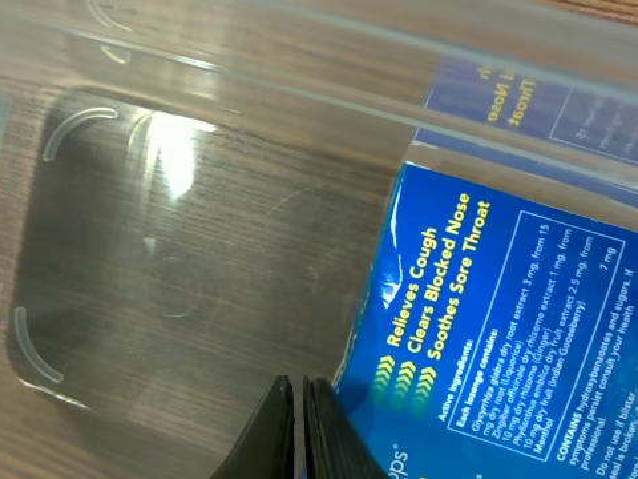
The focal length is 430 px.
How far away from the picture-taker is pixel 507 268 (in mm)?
88

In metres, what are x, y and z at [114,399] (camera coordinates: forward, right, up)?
(0.152, -0.073, -0.057)

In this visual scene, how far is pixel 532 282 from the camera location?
0.288 feet

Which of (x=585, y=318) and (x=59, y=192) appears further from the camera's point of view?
(x=59, y=192)

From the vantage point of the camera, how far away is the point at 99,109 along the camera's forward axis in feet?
0.459

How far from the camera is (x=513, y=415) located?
9.0cm

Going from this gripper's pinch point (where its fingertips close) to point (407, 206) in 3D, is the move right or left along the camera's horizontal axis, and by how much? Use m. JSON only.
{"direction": "right", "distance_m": 0.021}

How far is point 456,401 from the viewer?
0.090 meters

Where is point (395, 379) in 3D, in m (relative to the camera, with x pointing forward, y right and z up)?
(0.091, 0.016, -0.030)

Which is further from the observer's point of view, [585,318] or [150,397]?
[150,397]

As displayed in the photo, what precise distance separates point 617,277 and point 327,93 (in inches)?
3.51

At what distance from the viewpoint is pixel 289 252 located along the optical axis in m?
0.139

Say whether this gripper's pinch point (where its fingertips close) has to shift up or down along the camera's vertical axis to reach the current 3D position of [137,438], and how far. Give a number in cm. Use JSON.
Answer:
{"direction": "down", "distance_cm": 3.7}

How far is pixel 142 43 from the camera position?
0.445 ft

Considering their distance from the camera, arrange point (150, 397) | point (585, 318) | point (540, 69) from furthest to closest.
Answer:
point (150, 397), point (540, 69), point (585, 318)

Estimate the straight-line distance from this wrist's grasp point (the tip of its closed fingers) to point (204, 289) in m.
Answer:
0.063

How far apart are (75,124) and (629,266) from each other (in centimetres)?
16.0

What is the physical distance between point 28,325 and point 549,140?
0.184 metres

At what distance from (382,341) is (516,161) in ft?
0.238

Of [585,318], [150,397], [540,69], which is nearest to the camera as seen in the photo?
[585,318]

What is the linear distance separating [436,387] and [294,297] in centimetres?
6.1

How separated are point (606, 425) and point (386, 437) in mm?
44

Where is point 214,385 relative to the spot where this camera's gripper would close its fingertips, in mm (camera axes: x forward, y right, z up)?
(52, -33, -15)

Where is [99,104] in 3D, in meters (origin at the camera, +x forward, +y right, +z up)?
(0.140, -0.073, 0.045)

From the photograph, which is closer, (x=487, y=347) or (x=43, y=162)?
(x=487, y=347)

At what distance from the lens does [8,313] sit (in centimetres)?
15.2

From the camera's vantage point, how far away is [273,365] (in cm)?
14.3
